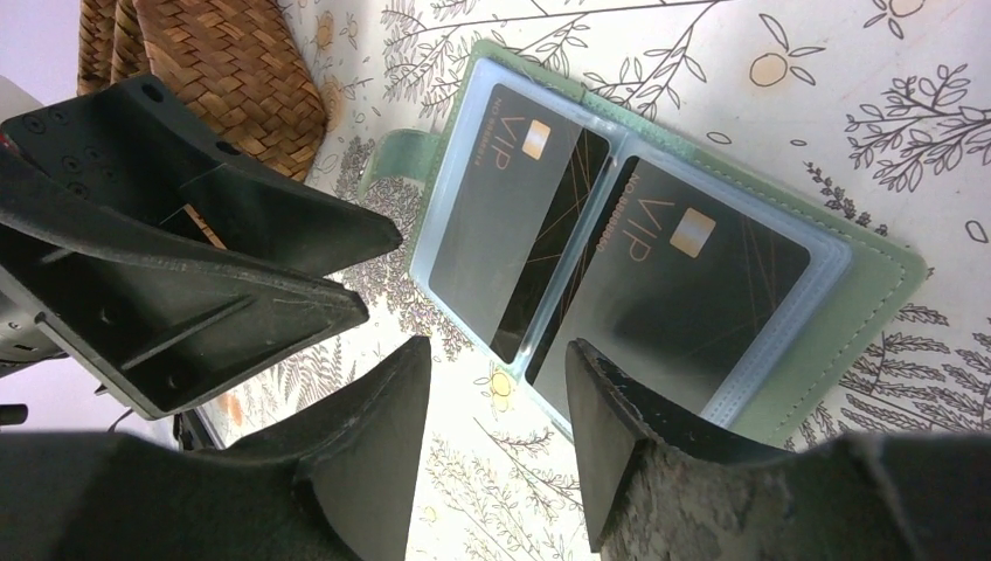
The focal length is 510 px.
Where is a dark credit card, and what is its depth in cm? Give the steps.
Location: (686, 275)
Edge pixels: (575, 272), (737, 360)
Span in the image = sqrt((737 - 575)^2 + (360 - 272)^2) = 184 px
True span: about 5.3 cm
Depth = focal length * true span / span in the image = 510 * 5.3 / 184 = 14.7 cm
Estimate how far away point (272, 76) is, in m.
0.26
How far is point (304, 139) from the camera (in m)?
0.27
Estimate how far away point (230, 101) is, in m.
0.24
